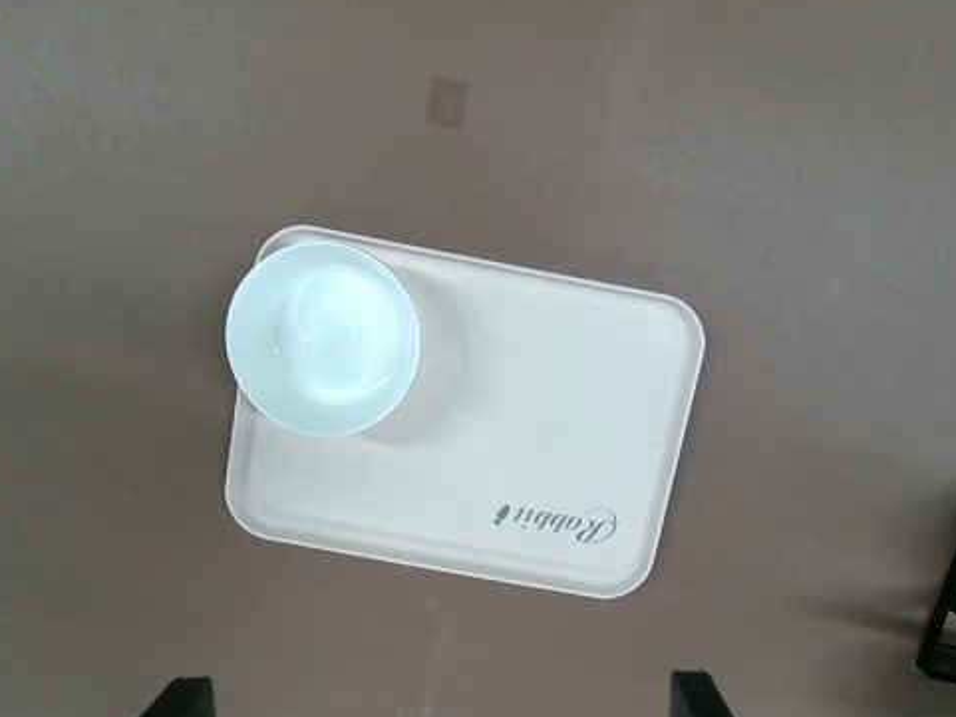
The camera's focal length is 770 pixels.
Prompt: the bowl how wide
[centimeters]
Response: About 11.7 cm across.

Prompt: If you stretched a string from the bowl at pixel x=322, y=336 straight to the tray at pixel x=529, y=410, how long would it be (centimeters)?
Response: 14.9 cm

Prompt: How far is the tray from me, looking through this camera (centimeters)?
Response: Its depth is about 53.6 cm.

